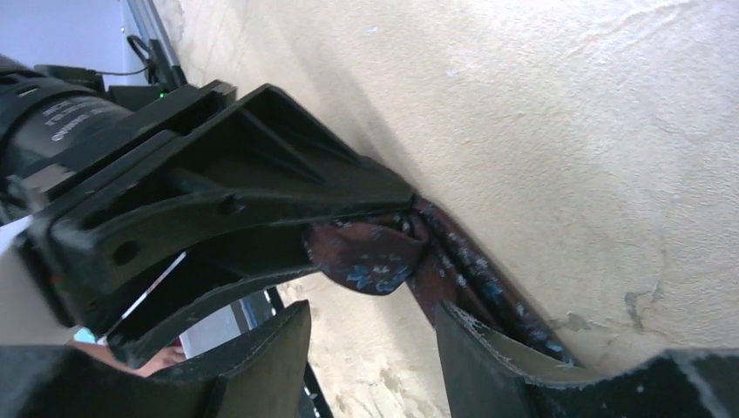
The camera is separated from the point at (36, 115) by 13.4 centimetres.
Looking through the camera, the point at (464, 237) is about 15.7 centimetres away.
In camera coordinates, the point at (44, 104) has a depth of 13.8 centimetres.
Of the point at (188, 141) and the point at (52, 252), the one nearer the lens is the point at (52, 252).
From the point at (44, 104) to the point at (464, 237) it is 16.8 centimetres.
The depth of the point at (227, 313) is 46.8 centimetres.
